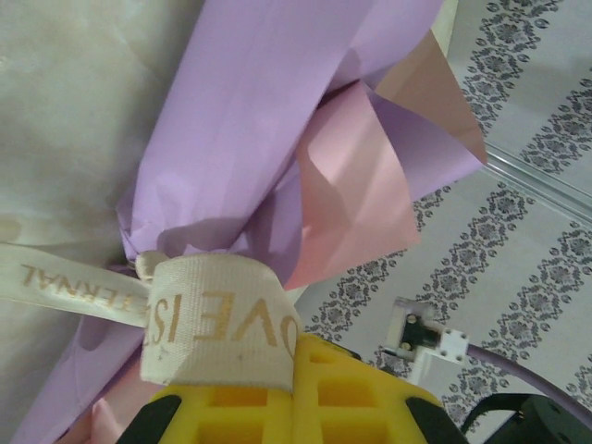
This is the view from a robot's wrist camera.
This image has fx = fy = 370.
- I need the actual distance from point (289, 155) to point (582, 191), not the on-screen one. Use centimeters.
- about 67.5 centimeters
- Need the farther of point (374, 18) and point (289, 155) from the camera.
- point (289, 155)
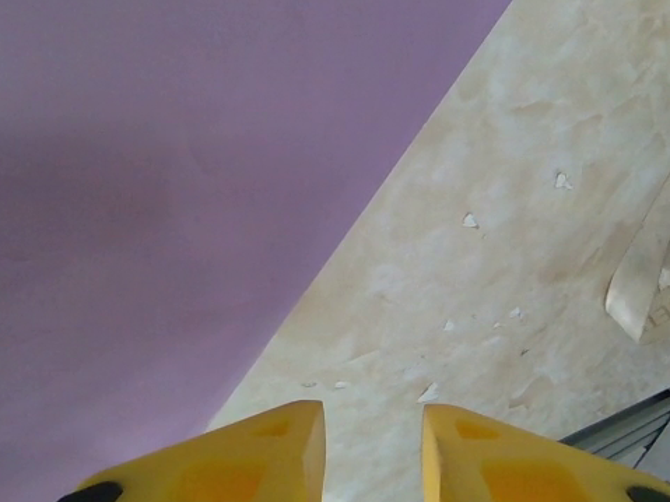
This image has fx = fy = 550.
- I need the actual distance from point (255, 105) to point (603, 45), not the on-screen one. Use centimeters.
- about 13.8 centimeters
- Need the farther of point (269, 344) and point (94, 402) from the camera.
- point (269, 344)
